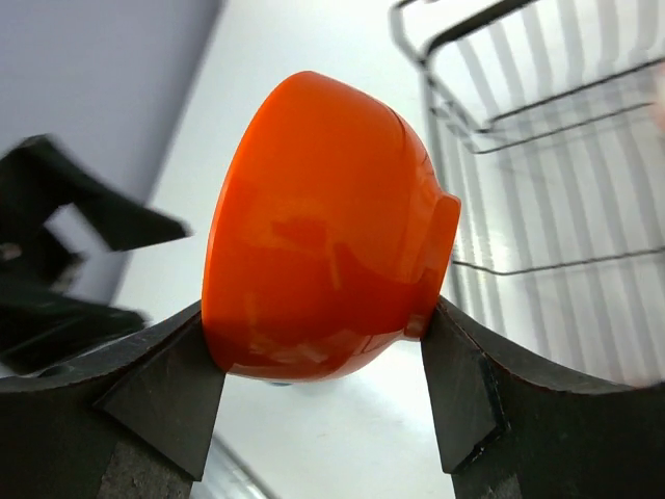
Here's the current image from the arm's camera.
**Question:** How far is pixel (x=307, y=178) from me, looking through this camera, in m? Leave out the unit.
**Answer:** 0.103

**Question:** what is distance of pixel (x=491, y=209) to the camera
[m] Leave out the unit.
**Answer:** 0.446

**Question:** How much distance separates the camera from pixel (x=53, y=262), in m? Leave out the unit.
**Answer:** 0.302

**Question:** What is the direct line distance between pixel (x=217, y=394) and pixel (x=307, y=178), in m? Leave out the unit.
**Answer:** 0.078

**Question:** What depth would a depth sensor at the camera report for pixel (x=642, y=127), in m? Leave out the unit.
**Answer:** 0.377

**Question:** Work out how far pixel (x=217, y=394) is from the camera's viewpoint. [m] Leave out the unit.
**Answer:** 0.132

